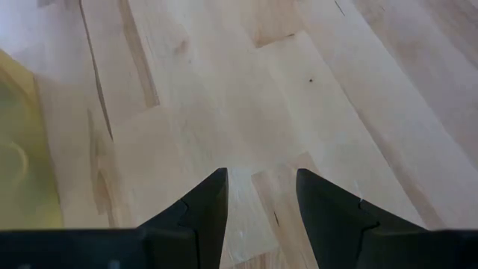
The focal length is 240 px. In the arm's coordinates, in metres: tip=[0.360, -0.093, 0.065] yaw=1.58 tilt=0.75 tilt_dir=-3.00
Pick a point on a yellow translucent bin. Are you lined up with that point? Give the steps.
Yellow translucent bin: at (30, 211)
Where the gripper would land if it went straight down: (266, 197)
Gap right in the image ≈ -0.147 m
Gap up in the image ≈ -0.011 m
Image right, in the arm's axes = (cos(yaw), sin(yaw)) = (cos(1.58), sin(1.58)) = (-0.009, 1.000)
Image up, in the arm's axes = (-sin(yaw), cos(yaw)) = (-1.000, -0.009)
Move = gap right × image right + gap up × image up = -0.147 × (-0.009, 1.000) + (-0.011) × (-1.000, -0.009) = (0.012, -0.147) m
Goal = tip + move = (0.360, -0.093) + (0.012, -0.147) = (0.372, -0.240) m
Distance to move = √(0.012² + (-0.147)²) = 0.147 m
Lined up (within 0.02 m)? 0.147 ≥ 0.02, so no
